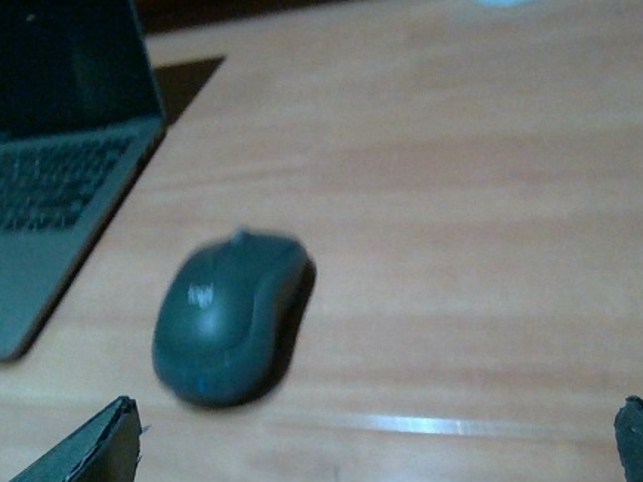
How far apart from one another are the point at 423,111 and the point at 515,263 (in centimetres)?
15.3

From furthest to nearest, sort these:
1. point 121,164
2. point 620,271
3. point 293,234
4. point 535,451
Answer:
1. point 121,164
2. point 293,234
3. point 620,271
4. point 535,451

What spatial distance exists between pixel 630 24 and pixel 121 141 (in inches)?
14.18

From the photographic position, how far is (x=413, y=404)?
0.23 meters

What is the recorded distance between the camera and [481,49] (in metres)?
0.43

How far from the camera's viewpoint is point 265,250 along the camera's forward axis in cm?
26.3

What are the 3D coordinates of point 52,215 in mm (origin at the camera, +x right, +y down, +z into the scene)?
(-167, -16, 368)

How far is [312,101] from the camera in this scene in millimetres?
433

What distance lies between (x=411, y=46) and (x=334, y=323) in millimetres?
278

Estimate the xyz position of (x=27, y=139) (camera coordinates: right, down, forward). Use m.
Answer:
(-0.231, -0.079, 0.469)

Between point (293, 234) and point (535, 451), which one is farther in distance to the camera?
point (293, 234)

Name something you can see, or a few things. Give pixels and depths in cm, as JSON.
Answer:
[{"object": "mouse", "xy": [228, 317], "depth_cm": 23.6}]

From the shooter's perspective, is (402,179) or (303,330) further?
(402,179)

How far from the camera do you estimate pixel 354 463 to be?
215mm

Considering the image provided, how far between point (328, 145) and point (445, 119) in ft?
0.24

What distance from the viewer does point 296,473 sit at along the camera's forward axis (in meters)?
0.22

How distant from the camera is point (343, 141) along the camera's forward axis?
38.0 cm

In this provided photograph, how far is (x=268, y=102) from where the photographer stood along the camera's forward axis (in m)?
0.45
